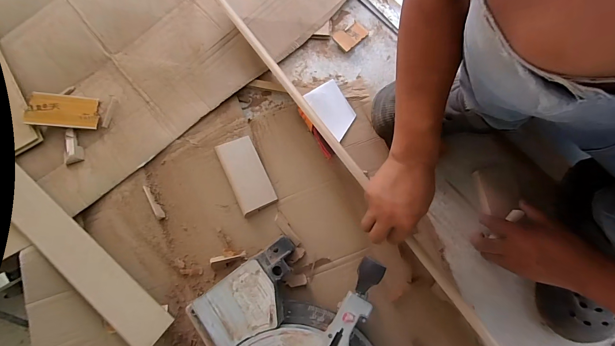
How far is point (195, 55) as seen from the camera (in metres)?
0.581

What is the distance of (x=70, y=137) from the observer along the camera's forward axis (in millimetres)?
537

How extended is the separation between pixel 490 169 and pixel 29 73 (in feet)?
2.913

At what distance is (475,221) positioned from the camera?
0.515m

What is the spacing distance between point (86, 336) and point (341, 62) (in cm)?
66.6

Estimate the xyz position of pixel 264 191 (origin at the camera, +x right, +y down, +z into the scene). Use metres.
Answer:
(-0.078, 0.033, 0.530)

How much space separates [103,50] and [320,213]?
0.549 meters

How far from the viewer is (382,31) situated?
0.601m

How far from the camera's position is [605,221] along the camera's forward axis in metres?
0.373

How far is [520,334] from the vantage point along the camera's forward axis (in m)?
0.480

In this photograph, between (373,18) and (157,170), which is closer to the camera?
(157,170)

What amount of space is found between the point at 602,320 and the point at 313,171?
490 mm

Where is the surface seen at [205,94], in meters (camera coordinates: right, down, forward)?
(-0.199, -0.154, 0.568)

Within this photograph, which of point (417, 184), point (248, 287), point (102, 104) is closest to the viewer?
point (417, 184)

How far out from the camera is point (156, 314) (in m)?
0.464

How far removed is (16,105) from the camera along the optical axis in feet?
1.726

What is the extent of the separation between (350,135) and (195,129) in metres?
0.298

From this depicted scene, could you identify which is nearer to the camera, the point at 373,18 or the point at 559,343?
the point at 559,343

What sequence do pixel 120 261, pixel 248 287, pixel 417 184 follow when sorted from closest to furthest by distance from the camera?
pixel 417 184 < pixel 248 287 < pixel 120 261

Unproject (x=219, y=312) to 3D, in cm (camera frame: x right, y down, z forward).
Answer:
(-13.2, 20.9, 43.5)

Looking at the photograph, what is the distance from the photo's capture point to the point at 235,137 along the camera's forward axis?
1.836 ft

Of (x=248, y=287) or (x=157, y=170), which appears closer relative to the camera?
(x=248, y=287)

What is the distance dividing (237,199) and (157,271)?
0.186 m
